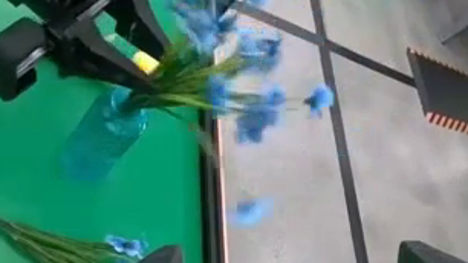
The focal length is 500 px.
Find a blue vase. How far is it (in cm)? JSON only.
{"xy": [109, 130], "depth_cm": 46.5}
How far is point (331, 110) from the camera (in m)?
2.275
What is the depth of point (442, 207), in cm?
249.1
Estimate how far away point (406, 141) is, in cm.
252.3
